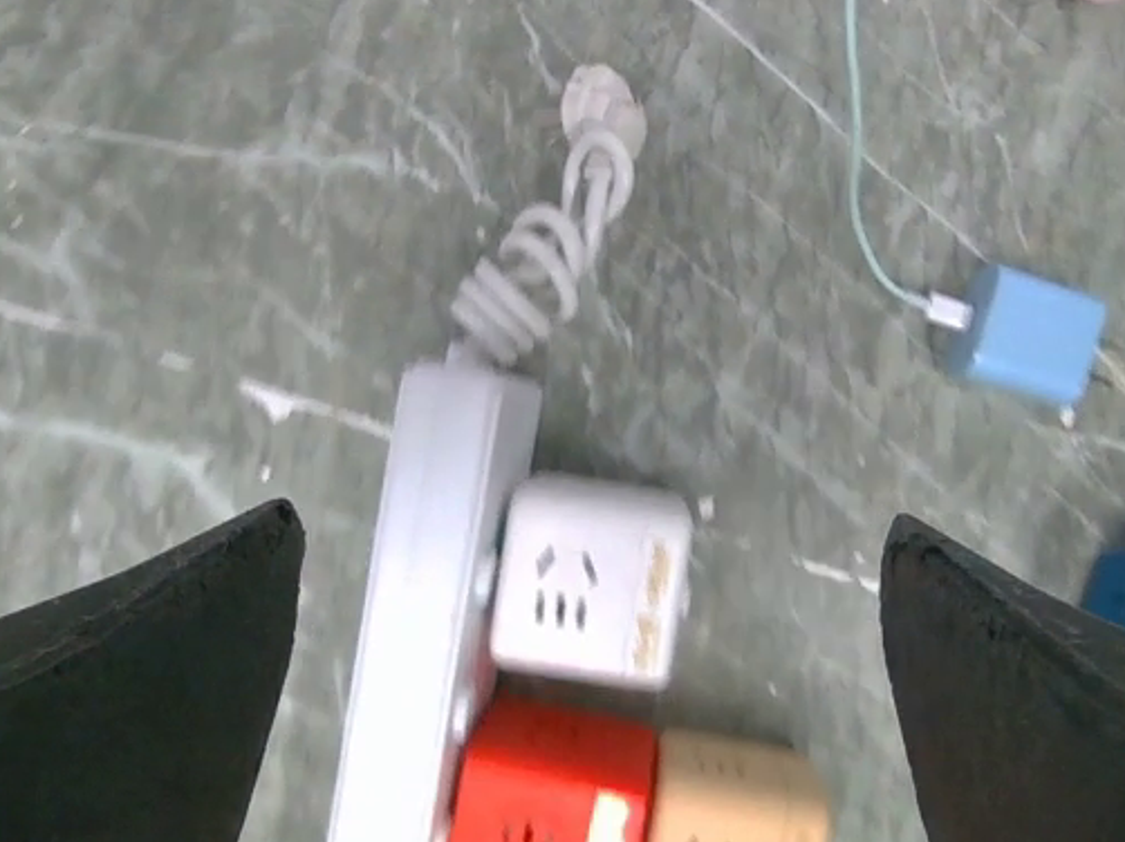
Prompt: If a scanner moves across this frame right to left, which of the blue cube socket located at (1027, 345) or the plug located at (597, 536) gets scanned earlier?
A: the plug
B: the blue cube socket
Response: B

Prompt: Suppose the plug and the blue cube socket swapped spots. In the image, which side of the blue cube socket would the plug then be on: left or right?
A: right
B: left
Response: A

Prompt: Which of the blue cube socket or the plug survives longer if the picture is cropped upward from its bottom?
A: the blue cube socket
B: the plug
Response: A

